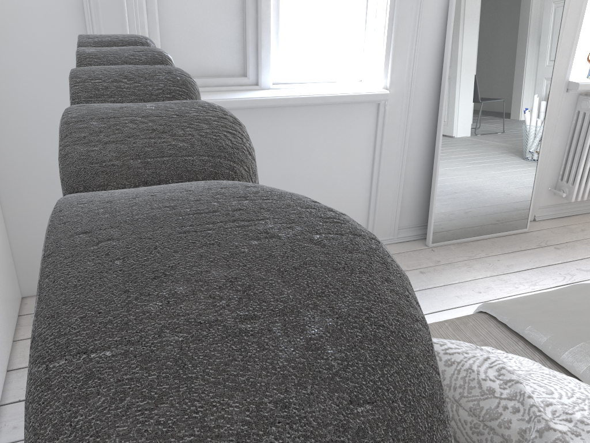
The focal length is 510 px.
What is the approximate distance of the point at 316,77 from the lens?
2.37 meters

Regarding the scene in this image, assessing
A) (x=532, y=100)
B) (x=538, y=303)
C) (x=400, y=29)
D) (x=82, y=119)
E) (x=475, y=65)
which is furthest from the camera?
(x=532, y=100)

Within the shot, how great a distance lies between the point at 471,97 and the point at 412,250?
2.68 feet

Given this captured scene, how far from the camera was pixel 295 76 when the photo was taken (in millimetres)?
2336

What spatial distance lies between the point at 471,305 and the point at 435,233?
571 millimetres

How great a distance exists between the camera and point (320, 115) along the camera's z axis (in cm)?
235

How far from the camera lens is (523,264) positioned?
8.43ft

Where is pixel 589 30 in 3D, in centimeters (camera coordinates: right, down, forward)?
(164, -105, 284)

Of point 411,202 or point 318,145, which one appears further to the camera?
point 411,202

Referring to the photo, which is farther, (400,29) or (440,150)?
(440,150)

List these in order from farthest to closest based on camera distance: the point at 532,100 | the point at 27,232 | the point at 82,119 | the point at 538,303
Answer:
the point at 532,100, the point at 27,232, the point at 538,303, the point at 82,119

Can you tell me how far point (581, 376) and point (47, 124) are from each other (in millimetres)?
1915

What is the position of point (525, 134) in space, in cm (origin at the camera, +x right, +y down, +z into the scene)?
(122, -45, 270)

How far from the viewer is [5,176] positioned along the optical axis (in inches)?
78.1

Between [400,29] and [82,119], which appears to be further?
[400,29]

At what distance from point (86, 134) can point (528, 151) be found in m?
2.86

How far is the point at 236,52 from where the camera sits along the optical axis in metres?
2.25

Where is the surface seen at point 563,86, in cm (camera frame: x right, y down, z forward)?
(144, -71, 275)

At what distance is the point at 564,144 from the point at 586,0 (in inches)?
30.5

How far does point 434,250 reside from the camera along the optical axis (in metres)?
2.68

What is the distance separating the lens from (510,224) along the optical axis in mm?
2877

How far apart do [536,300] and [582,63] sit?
7.30 ft

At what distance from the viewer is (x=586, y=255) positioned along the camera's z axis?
2675 mm
